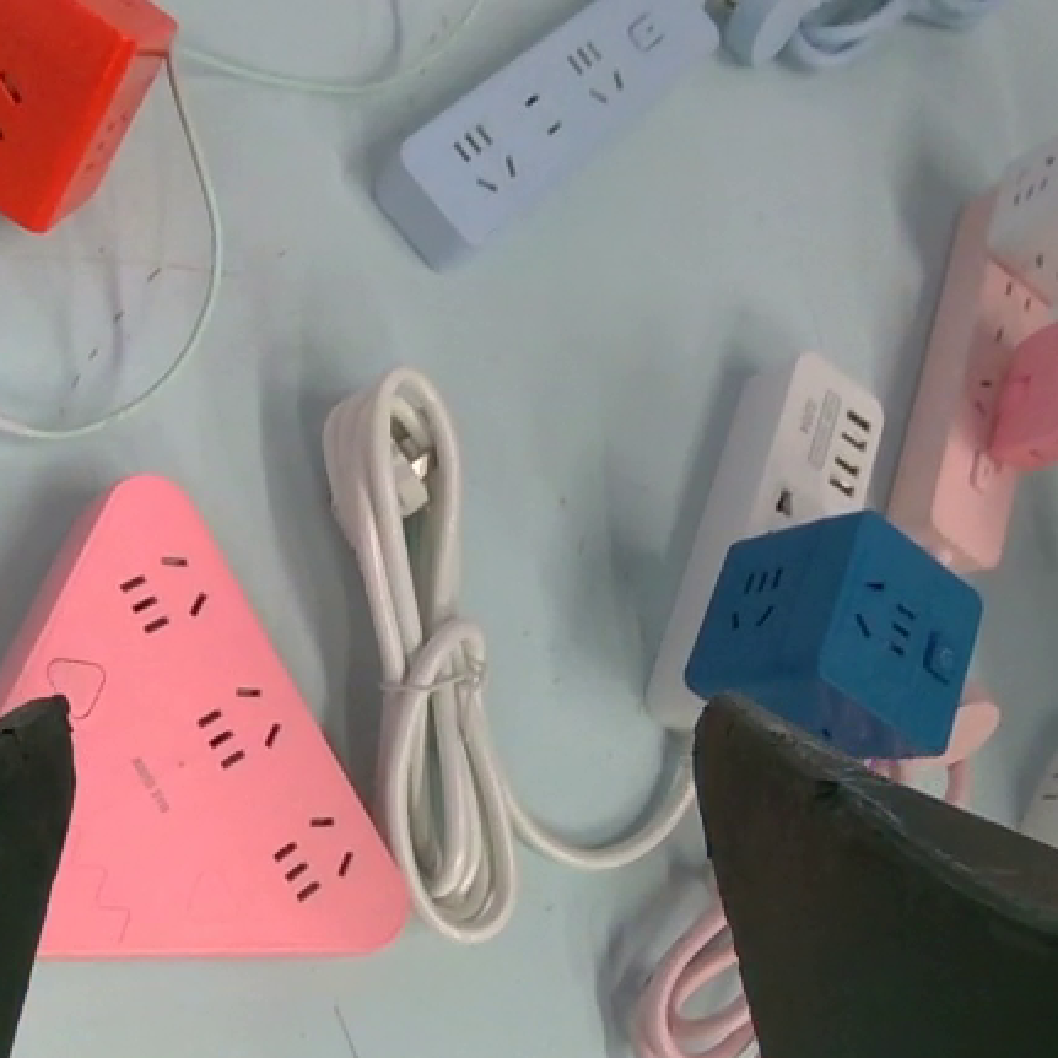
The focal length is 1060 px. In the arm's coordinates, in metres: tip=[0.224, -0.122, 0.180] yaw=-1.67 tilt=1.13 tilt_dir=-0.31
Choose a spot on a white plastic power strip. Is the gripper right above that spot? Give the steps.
White plastic power strip: at (519, 133)
Spot straight below the gripper: (170, 769)
Error right in the picture ~ 0.118 m
Error up in the picture ~ 0.227 m
Picture right, in the arm's axes = (cos(yaw), sin(yaw)) = (cos(-1.67), sin(-1.67)) = (-0.099, -0.995)
Picture up, in the arm's axes = (-sin(yaw), cos(yaw)) = (0.995, -0.099)
Move = error right * picture right + error up * picture up = 0.118 * (-0.099, -0.995) + 0.227 * (0.995, -0.099) = (0.214, -0.140) m
Target = tip + move = (0.224, -0.122) + (0.214, -0.140) = (0.438, -0.262) m
Distance to move = sqrt(0.214**2 + (-0.140)**2) = 0.256 m
Lined up (within 0.02 m)? 0.256 >= 0.02, so no
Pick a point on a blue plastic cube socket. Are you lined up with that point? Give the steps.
Blue plastic cube socket: at (838, 637)
Spot straight below the gripper: (170, 769)
Error right in the picture ~ 0.183 m
Error up in the picture ~ 0.038 m
Picture right, in the arm's axes = (cos(yaw), sin(yaw)) = (cos(-1.67), sin(-1.67)) = (-0.099, -0.995)
Picture up, in the arm's axes = (-sin(yaw), cos(yaw)) = (0.995, -0.099)
Move = error right * picture right + error up * picture up = 0.183 * (-0.099, -0.995) + 0.038 * (0.995, -0.099) = (0.020, -0.186) m
Target = tip + move = (0.224, -0.122) + (0.020, -0.186) = (0.244, -0.308) m
Distance to move = sqrt(0.020**2 + (-0.186)**2) = 0.187 m
Lined up (within 0.02 m)? 0.187 >= 0.02, so no
